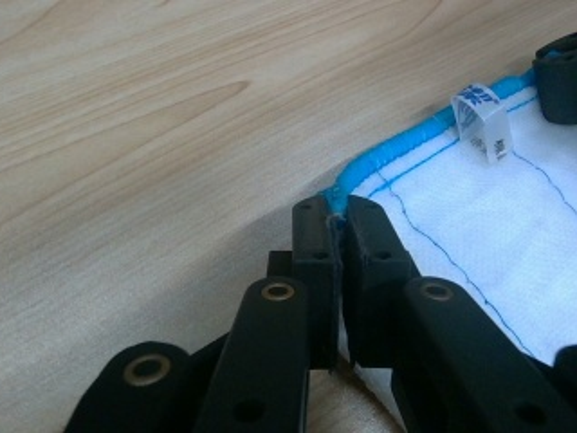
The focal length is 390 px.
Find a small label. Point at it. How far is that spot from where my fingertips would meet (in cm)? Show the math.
Where the fingertips would meet: pixel (331, 242), depth ≈ 11.4 cm
Small label: pixel (476, 103), depth ≈ 10.2 cm
Ahead = object depth - fingertip depth = 10.2 - 11.4 = -1.2 cm
Right of the fingertips ≈ 3.7 cm
Down from the fingertips ≈ -3.7 cm
Distance = sqrt(ahead^2 + right^2 + down^2) = sqrt((-1.2)^2 + 3.7^2 + (-3.7)^2) = 5.4 cm
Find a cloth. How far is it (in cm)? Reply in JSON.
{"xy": [545, 228], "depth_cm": 10.2}
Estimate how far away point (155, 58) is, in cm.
13.4
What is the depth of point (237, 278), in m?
0.108
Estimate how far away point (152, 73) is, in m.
0.131
